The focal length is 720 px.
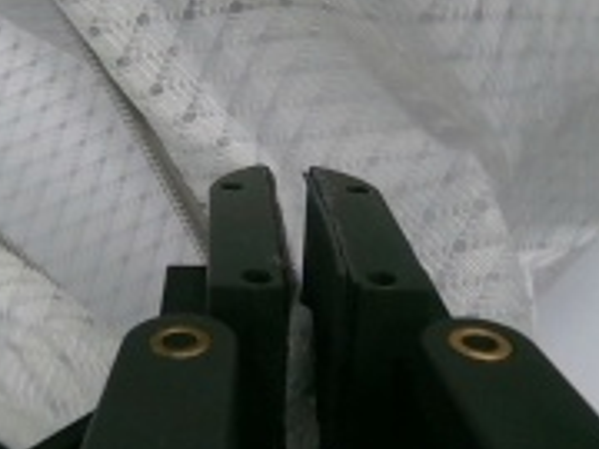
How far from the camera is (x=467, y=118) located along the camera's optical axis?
176 mm

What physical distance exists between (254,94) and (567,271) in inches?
3.77

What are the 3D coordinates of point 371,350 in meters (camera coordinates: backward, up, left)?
(-0.081, -0.014, -0.008)

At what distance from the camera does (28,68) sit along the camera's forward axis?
16.8 centimetres

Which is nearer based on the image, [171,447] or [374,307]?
[171,447]

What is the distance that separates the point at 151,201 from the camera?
0.156 m

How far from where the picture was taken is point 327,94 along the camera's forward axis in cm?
16.1

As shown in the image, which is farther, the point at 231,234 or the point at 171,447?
the point at 231,234

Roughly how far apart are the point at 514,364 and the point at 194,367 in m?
0.030

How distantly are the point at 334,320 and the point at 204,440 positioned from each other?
0.030m

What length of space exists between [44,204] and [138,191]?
2.0 centimetres

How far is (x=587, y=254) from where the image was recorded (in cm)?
20.0

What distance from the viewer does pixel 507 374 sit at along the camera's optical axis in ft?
0.229

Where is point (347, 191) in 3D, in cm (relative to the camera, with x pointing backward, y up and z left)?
(-10.3, 0.5, -0.6)

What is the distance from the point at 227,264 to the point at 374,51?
9.5cm

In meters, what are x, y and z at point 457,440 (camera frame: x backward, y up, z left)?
(-0.064, -0.019, -0.013)

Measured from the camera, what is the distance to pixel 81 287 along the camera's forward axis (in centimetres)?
14.4

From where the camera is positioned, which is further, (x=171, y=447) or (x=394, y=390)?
(x=394, y=390)

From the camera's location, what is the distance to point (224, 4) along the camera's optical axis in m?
0.162

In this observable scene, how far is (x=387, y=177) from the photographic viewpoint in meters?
0.151

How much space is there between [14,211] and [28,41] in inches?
1.93
